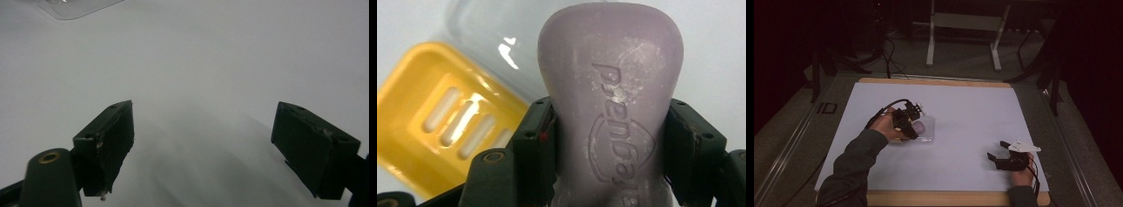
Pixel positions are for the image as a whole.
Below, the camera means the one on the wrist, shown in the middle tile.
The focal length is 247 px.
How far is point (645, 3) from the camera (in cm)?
19.4
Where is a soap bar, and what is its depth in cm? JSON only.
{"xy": [616, 125], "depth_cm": 7.5}
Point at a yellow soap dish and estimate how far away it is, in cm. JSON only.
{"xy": [435, 120], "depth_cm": 19.1}
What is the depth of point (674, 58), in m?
0.078
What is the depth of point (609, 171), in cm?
7.7
